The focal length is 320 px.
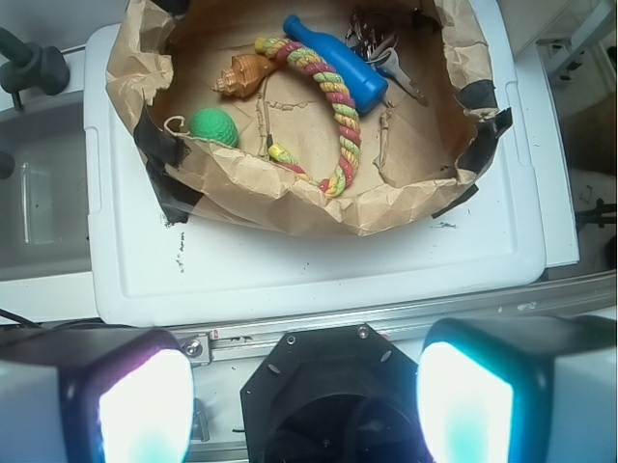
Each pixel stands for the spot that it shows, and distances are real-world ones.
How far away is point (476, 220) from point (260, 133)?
8.59 inches

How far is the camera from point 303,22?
0.992ft

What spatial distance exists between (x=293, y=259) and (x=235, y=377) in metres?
0.119

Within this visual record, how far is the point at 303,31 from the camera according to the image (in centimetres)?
29.0

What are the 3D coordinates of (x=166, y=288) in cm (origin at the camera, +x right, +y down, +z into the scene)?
(-11.7, 4.9, 29.0)

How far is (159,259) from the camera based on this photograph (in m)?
0.292

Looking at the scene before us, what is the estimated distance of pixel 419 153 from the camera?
0.922ft

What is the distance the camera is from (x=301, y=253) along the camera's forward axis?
291 mm

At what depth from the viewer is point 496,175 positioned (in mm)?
294

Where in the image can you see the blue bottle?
[333, 60]

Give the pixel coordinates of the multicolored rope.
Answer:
[340, 106]

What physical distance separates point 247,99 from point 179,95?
66 mm

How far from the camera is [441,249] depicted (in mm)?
290

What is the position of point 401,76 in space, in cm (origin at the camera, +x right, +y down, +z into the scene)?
(9.8, -14.6, 28.4)

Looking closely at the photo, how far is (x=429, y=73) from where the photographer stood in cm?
28.1
